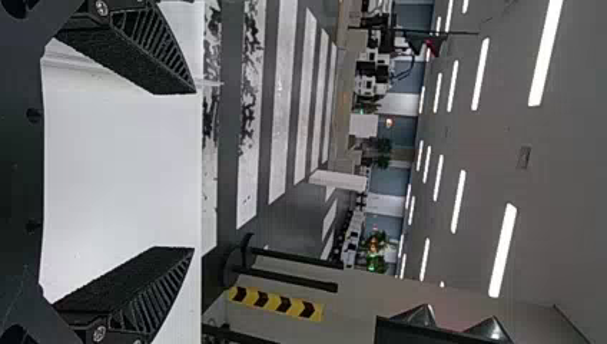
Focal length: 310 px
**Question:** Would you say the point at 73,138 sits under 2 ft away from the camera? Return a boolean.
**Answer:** True

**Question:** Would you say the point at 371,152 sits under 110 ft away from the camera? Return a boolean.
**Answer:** True

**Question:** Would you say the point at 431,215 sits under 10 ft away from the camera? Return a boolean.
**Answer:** False

